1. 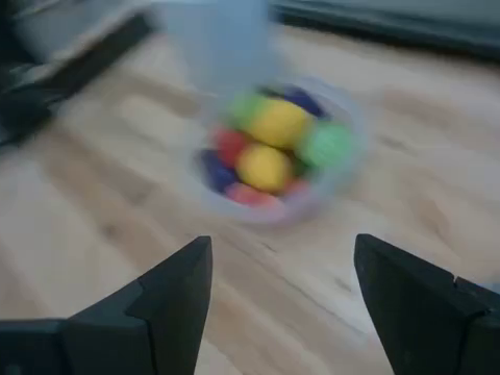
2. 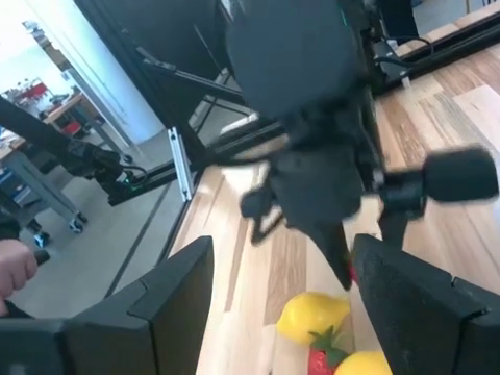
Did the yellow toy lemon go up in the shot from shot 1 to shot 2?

No

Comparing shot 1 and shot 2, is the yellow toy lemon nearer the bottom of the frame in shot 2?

Yes

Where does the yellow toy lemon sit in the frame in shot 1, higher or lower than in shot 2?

Higher

